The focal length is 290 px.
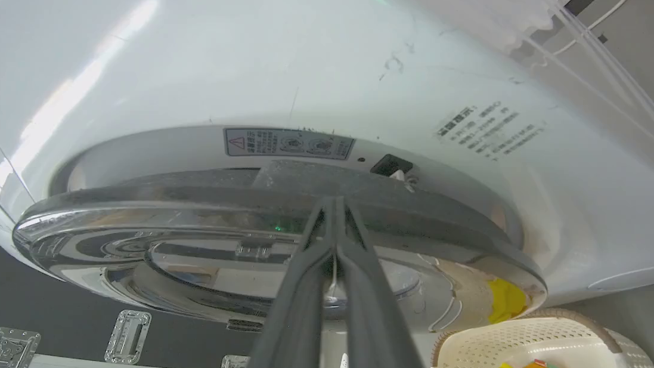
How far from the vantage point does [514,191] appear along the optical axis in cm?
18.4

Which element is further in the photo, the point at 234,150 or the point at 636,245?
the point at 636,245

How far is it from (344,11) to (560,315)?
1.498 feet

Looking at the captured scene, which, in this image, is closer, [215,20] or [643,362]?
[215,20]

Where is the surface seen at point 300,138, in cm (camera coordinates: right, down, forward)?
(-1.6, -2.7, 17.6)

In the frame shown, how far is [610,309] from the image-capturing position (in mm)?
420

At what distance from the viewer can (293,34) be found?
0.354 ft

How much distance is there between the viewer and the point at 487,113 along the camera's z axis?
133 millimetres

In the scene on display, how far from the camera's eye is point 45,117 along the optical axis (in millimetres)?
149

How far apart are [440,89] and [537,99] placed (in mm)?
44

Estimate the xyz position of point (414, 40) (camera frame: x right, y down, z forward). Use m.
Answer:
(0.032, -0.052, 0.107)

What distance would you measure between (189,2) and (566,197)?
235 millimetres

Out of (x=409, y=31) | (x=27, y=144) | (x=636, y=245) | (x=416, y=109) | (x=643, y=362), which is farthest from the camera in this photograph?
(x=643, y=362)

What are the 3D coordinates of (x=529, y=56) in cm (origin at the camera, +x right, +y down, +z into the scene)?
(8.5, -5.4, 12.1)

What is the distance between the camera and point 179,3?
0.10 metres

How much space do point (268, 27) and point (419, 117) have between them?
0.248 ft

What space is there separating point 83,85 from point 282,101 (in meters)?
0.09

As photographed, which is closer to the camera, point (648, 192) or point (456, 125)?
point (456, 125)

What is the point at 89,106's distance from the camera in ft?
0.47

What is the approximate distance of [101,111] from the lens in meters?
0.14

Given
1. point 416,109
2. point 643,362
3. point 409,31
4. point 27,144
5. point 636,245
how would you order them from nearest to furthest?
point 409,31, point 416,109, point 27,144, point 636,245, point 643,362

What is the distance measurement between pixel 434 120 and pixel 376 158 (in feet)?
0.19

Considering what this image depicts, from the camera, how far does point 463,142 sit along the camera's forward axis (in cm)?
14.9
